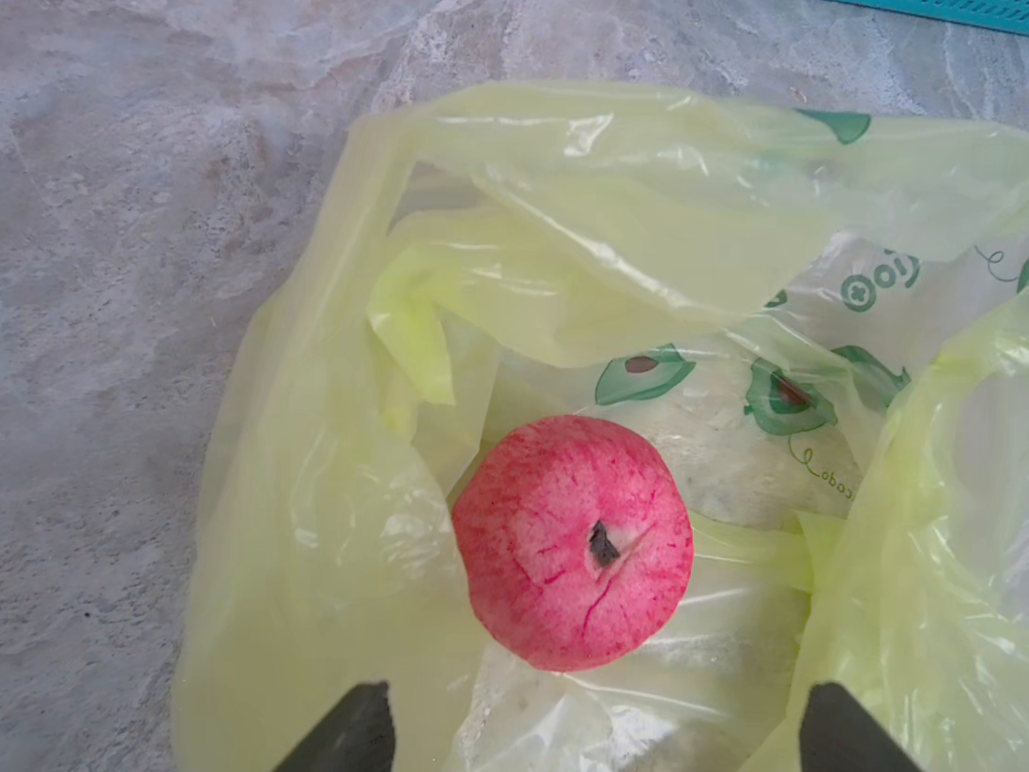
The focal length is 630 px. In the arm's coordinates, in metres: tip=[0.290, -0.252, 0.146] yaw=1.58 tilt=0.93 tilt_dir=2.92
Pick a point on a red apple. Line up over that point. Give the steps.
Red apple: pixel (566, 517)
Spot straight below the gripper: (490, 674)
Gap right in the picture ≈ 0.009 m
Gap up in the picture ≈ 0.037 m
Picture right, in the arm's axes = (cos(yaw), sin(yaw)) = (cos(1.58), sin(1.58)) = (-0.009, 1.000)
Picture up, in the arm's axes = (-sin(yaw), cos(yaw)) = (-1.000, -0.009)
Move = gap right × picture right + gap up × picture up = 0.009 × (-0.009, 1.000) + 0.037 × (-1.000, -0.009) = (-0.037, 0.009) m
Target = tip + move = (0.290, -0.252) + (-0.037, 0.009) = (0.253, -0.243) m
Length of the move = √((-0.037)² + 0.009²) = 0.038 m
Lined up to begin with (within 0.02 m)? 0.038 ≥ 0.02, so no
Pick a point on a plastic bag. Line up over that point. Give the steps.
Plastic bag: pixel (867, 309)
Spot straight below the gripper: (490, 674)
Gap right in the picture ≈ 0.137 m
Gap up in the picture ≈ 0.123 m
Picture right, in the arm's axes = (cos(yaw), sin(yaw)) = (cos(1.58), sin(1.58)) = (-0.009, 1.000)
Picture up, in the arm's axes = (-sin(yaw), cos(yaw)) = (-1.000, -0.009)
Move = gap right × picture right + gap up × picture up = 0.137 × (-0.009, 1.000) + 0.123 × (-1.000, -0.009) = (-0.124, 0.136) m
Target = tip + move = (0.290, -0.252) + (-0.124, 0.136) = (0.166, -0.116) m
Length of the move = √((-0.124)² + 0.136²) = 0.184 m
Lined up to begin with (within 0.02 m)? 0.184 ≥ 0.02, so no
